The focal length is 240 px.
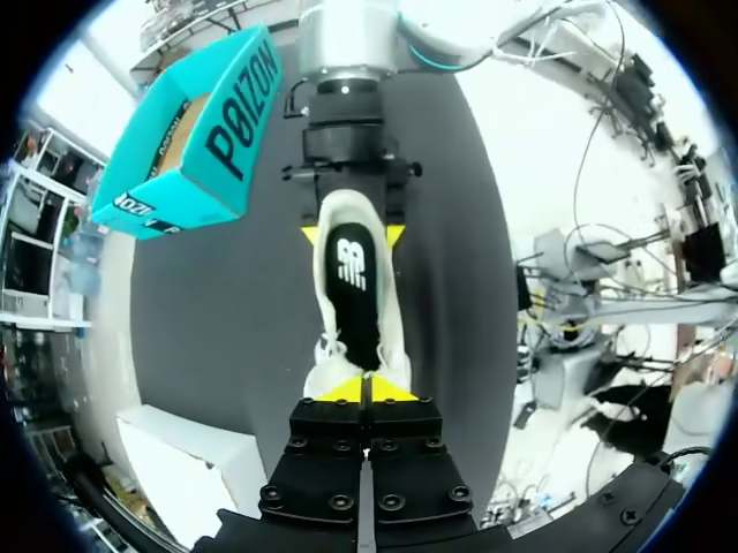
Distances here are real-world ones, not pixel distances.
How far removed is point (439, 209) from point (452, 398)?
0.263m

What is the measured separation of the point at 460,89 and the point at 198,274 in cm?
60.5

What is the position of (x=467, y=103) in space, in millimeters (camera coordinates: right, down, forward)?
(194, -353, 353)

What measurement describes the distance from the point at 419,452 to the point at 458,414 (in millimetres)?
277

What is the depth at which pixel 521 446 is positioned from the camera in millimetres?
934

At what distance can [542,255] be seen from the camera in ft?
2.794

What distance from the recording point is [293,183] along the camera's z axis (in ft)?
1.098

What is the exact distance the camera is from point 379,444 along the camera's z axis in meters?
0.069

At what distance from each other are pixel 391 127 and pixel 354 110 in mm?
210

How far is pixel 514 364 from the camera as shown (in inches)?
11.54

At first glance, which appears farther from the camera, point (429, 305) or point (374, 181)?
point (429, 305)

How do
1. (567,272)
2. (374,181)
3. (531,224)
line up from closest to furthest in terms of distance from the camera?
1. (374,181)
2. (567,272)
3. (531,224)

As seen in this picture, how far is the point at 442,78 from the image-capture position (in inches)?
14.35

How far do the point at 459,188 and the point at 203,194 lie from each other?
352 mm

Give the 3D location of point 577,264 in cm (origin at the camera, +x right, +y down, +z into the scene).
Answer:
(84.2, -7.3, 71.6)

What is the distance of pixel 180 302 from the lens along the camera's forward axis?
12.48 inches

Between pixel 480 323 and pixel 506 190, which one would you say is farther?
pixel 506 190

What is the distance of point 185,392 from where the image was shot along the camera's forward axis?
0.298m

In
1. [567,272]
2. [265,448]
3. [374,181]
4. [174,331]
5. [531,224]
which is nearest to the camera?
[374,181]

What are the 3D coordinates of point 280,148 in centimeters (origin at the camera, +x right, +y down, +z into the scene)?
(-14.8, -22.6, 34.5)

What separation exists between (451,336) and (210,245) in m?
0.384

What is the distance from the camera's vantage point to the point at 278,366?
30.1cm
